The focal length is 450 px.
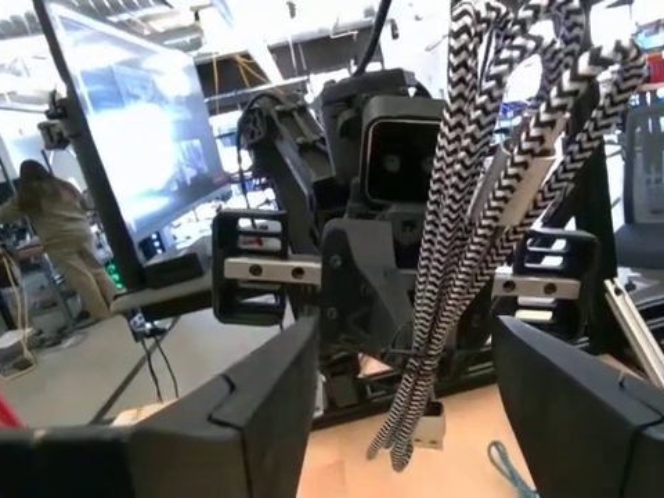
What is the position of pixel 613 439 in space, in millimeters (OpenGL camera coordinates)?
(39, -27, -59)

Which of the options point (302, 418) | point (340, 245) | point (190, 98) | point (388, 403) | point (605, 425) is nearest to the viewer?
point (605, 425)

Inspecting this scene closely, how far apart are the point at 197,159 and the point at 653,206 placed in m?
2.292

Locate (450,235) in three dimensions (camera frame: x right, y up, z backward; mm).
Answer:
(28, 3, -105)

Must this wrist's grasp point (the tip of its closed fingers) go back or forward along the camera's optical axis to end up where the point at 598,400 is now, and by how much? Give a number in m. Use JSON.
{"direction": "back", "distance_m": 0.046}

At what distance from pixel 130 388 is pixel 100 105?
2573 mm

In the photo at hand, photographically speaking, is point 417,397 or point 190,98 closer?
point 417,397

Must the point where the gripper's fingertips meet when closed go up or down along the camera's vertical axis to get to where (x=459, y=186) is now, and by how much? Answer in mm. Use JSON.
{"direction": "up", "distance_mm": 34}

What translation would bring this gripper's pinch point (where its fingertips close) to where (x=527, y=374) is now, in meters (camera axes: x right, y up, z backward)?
(0.021, -0.004, 0.024)

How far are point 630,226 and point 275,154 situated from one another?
234.4 cm

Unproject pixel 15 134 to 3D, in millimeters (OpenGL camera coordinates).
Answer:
(-3326, 1203, -4926)

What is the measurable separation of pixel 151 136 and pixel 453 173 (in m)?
1.076

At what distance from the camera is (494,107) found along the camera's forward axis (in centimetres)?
8.6

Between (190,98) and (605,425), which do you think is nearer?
(605,425)

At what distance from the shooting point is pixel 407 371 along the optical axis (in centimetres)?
13.5

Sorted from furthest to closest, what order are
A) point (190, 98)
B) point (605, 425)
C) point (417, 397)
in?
1. point (190, 98)
2. point (417, 397)
3. point (605, 425)

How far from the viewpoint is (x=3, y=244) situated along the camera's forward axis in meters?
4.490

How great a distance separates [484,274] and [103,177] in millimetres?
877

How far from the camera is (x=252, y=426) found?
62 millimetres

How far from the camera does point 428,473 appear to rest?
0.465 m

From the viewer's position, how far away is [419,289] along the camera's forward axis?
12.2 centimetres

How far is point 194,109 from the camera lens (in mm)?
1370

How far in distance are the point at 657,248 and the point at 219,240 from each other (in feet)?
7.326

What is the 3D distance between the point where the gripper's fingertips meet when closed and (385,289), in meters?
0.059

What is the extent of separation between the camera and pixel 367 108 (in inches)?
8.91

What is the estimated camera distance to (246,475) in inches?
2.39

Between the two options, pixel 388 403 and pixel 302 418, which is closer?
pixel 302 418
